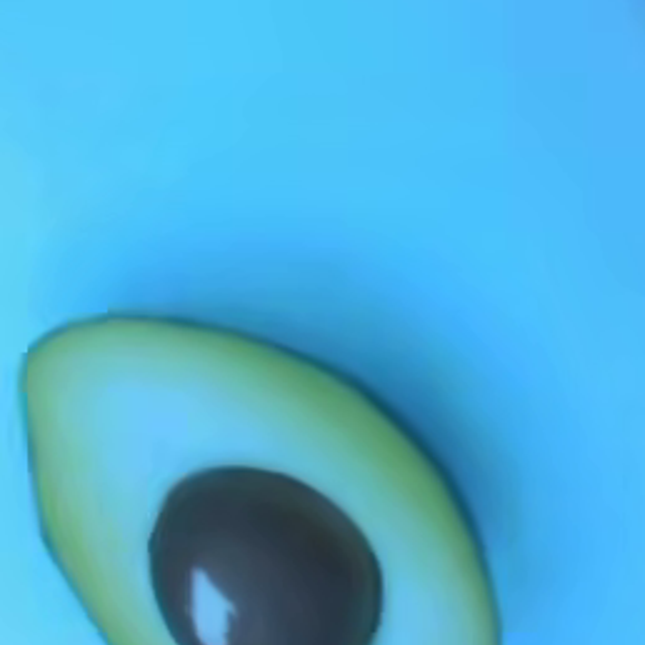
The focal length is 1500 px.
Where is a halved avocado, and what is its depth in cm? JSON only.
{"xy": [268, 553], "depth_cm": 23.2}
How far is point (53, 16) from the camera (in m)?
0.268
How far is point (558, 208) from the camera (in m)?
0.268
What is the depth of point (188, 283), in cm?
27.2
